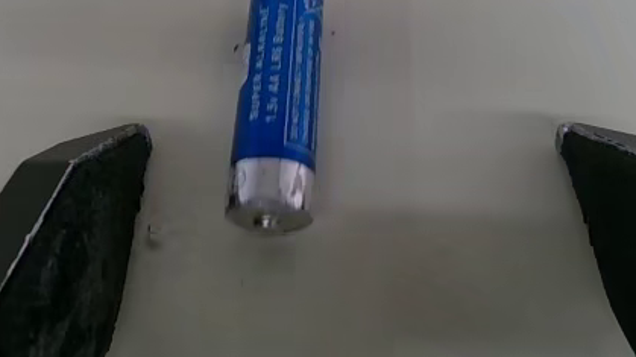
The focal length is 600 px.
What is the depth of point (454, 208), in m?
0.098
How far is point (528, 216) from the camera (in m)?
0.097
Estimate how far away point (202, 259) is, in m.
0.095
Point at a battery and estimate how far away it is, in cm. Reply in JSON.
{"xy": [277, 117], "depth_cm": 9.1}
